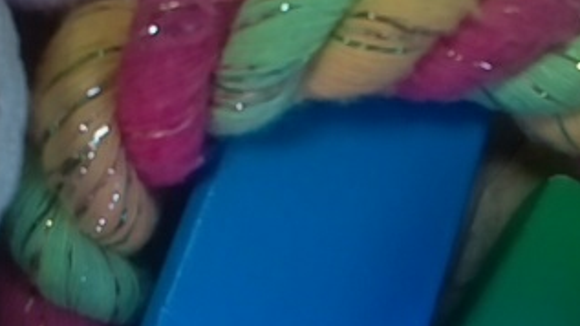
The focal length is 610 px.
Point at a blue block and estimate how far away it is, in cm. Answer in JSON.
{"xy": [311, 253], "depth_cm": 7.0}
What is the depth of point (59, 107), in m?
0.057
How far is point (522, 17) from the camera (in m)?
0.065
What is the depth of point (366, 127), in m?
0.072
